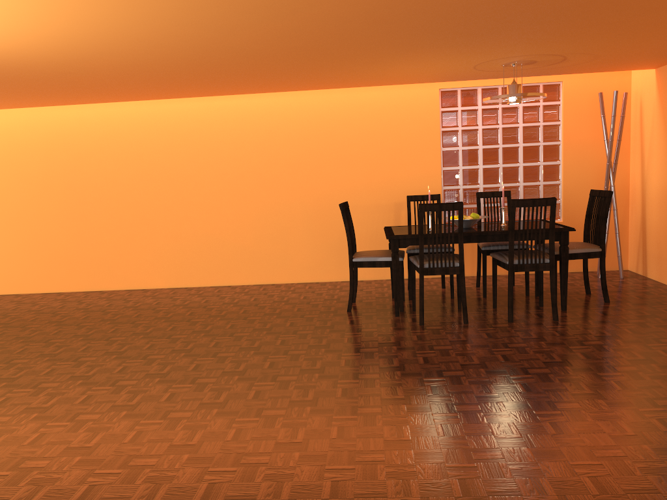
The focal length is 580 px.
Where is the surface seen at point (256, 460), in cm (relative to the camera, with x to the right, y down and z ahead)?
(-28, 77, 211)

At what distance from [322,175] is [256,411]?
3.13 m

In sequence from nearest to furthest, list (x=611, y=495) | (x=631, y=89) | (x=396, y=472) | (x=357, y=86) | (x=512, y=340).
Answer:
(x=611, y=495), (x=396, y=472), (x=512, y=340), (x=357, y=86), (x=631, y=89)

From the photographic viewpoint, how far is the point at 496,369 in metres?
2.92

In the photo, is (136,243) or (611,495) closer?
(611,495)

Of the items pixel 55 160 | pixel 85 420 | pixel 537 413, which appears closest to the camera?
pixel 537 413

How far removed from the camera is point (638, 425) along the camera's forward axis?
7.32ft

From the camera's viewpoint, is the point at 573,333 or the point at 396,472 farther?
the point at 573,333

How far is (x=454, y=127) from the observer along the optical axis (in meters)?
5.22

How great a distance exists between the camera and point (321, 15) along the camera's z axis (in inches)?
100

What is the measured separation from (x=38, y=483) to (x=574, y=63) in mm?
4117

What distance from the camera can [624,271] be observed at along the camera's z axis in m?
5.21

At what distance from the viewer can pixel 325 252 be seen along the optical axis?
5.43m

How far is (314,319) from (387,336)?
2.29 feet

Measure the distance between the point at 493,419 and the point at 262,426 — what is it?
37.4 inches

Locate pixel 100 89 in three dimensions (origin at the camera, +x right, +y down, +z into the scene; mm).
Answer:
(-1703, -1174, 4224)

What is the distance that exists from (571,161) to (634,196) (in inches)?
24.5

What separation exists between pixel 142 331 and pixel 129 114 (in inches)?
92.5

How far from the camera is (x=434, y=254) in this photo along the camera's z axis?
3763 millimetres

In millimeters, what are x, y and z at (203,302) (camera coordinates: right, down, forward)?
(-1091, 440, 4851)

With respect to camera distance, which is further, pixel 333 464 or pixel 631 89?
pixel 631 89

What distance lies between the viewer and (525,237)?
154 inches

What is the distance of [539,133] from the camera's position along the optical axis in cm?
518
